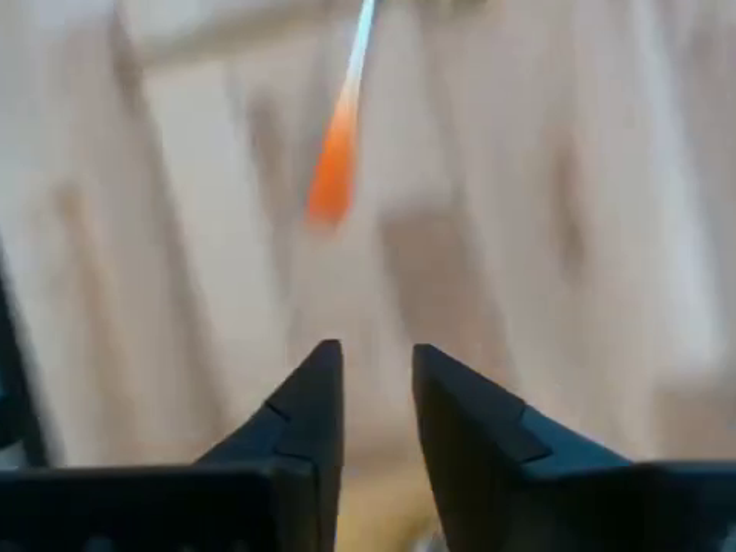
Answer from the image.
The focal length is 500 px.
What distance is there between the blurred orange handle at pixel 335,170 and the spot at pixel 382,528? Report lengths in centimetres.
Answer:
My estimate is 15.9 centimetres.
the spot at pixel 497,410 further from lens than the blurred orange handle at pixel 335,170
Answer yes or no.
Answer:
No.
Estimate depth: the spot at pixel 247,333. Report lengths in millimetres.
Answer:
The camera is 232 millimetres from the spot at pixel 247,333.
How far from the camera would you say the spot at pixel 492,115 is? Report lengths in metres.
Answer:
Looks like 0.217 metres.
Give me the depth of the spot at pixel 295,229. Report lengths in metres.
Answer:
Somewhere near 0.226 metres.
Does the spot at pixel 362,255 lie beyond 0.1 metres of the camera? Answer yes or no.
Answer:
Yes.
